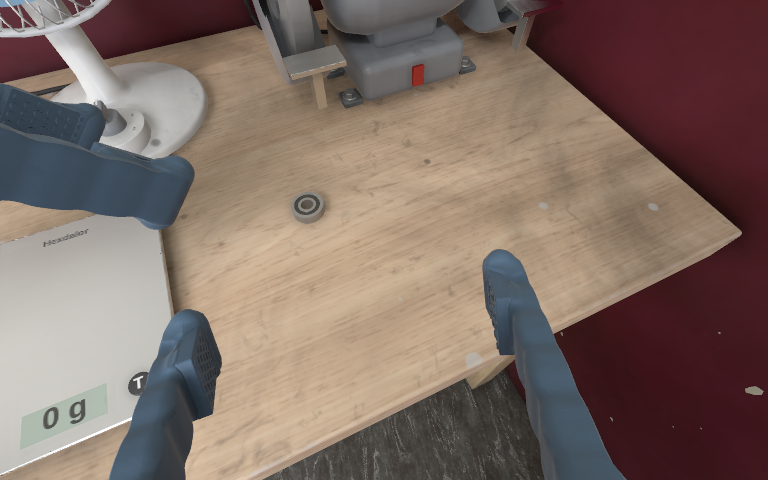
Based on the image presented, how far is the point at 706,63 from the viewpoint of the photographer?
1.256ft

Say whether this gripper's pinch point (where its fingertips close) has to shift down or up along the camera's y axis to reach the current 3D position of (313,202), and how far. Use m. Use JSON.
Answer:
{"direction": "up", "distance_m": 0.072}

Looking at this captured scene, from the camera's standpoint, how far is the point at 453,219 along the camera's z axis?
0.397 metres

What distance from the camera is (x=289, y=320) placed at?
0.338m

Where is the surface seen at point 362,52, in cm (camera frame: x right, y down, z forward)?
(-2.7, -23.8, 46.8)

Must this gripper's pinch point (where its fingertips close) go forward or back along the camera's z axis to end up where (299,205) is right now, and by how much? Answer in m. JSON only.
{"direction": "forward", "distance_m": 0.222}

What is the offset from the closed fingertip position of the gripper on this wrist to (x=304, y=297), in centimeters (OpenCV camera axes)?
(-6.0, 2.3, 17.7)

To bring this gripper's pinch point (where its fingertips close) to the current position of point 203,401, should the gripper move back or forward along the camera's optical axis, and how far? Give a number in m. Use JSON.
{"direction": "back", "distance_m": 0.038}

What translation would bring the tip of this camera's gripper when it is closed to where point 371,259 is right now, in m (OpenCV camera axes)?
(0.003, -0.012, 0.199)

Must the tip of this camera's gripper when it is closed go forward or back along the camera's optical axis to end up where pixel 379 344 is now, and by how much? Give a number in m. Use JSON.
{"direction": "forward", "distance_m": 0.153}

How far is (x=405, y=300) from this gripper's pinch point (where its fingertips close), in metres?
0.180

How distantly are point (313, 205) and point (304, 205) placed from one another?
15 millimetres

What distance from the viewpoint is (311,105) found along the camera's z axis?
0.498 m

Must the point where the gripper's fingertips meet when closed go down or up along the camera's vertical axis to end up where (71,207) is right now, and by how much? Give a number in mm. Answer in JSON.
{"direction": "up", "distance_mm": 43}

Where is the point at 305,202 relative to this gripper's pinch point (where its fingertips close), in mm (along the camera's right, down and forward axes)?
(-70, -73, 229)

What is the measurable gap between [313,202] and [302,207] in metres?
0.015

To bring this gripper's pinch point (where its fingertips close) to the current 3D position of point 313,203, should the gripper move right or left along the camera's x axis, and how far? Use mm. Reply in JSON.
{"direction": "left", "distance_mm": 60}

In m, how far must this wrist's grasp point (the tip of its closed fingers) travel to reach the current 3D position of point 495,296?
0.068

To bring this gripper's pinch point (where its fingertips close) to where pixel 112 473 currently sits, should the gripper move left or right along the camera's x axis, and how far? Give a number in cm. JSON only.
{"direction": "left", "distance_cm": 5.1}

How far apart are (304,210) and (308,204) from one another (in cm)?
1.7
